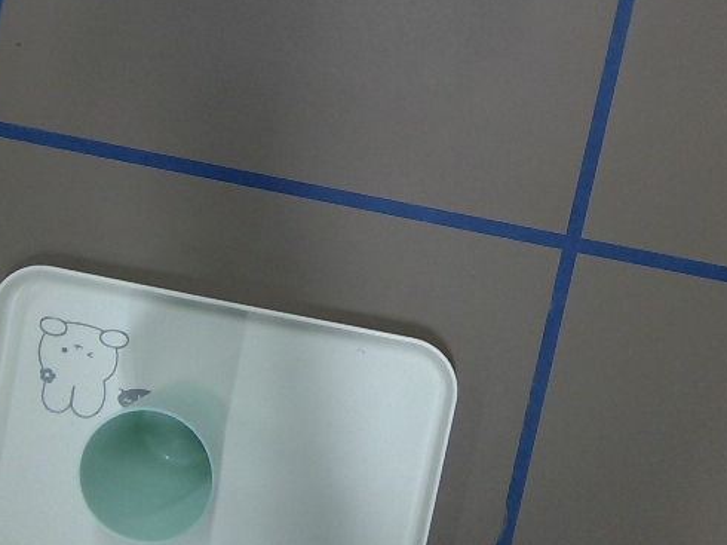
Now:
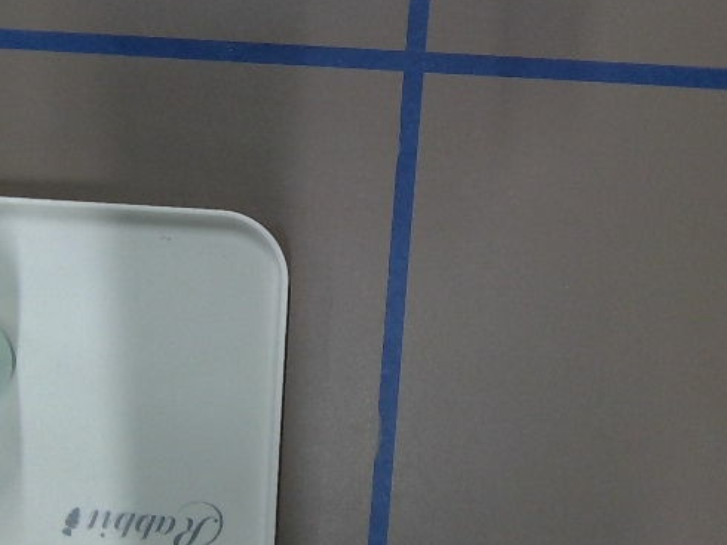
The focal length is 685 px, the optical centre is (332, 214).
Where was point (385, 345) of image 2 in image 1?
[517, 454]
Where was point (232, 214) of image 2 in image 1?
[419, 342]
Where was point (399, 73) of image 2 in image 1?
[559, 250]
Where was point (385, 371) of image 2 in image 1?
[514, 474]
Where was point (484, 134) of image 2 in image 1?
[616, 303]
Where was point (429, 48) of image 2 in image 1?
[585, 235]
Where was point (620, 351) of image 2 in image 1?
[696, 480]
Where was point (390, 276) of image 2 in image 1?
[530, 402]
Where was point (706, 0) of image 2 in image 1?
out of view
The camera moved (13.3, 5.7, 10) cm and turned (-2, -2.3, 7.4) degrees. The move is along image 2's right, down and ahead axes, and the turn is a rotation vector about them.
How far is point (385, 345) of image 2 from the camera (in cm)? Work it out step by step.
Same point in image 1: (517, 454)
Lens distortion: small
Corrected for the turn = (517, 454) rotated by (2, 2.3, -7.4) degrees = (573, 403)
Parallax in x = 573 − 385 = 188 px
Pixels from centre = 573 − 332 = 241 px
Depth = (focal length × move right − pixels from centre × move ahead) / parallax = (685 × 13.3 − 241 × 10) / 188 = (9110.5 − 2410) / 188 = 6700.5 / 188 = 35.6 cm
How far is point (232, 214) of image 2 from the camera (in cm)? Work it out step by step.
Same point in image 1: (419, 342)
Lens distortion: small
Corrected for the turn = (419, 342) rotated by (2, 2.3, -7.4) degrees = (461, 304)
Parallax in x = 461 − 232 = 229 px
Pixels from centre = 461 − 332 = 129 px
Depth = (focal length × move right − pixels from centre × move ahead) / parallax = (685 × 13.3 − 129 × 10) / 229 = (9110.5 − 1290) / 229 = 7820.5 / 229 = 34.2 cm
